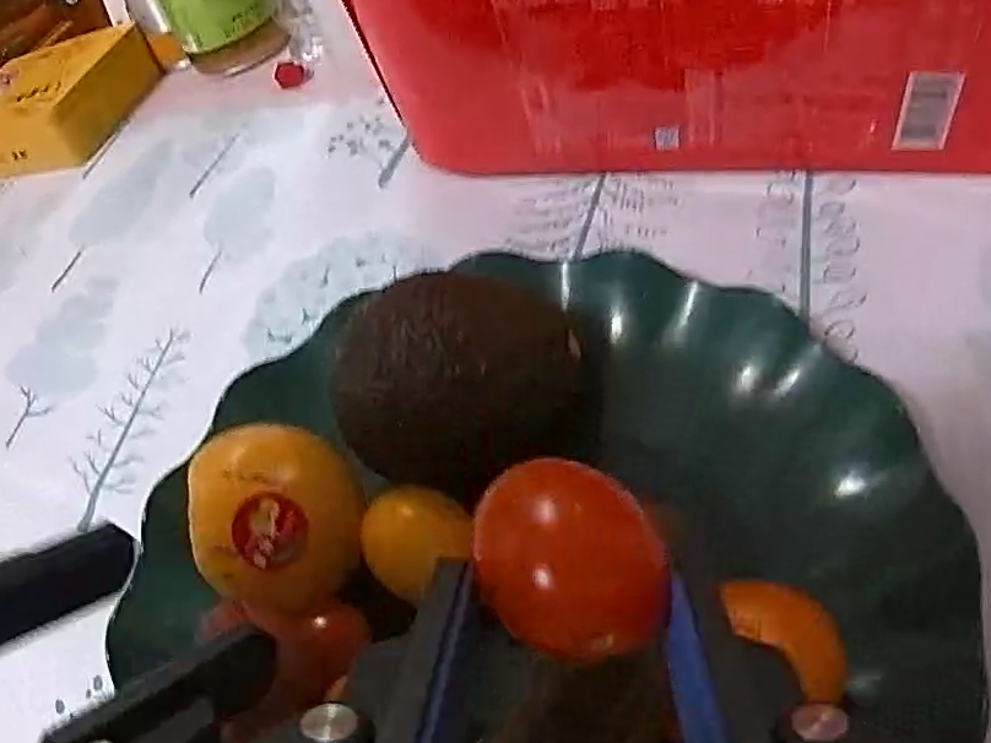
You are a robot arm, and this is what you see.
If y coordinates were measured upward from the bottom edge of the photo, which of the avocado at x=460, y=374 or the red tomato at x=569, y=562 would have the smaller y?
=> the red tomato
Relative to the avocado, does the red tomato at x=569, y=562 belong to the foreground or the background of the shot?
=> the foreground
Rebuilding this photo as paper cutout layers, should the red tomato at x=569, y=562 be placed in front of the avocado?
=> yes
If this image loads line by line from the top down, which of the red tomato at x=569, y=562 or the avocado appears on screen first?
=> the avocado
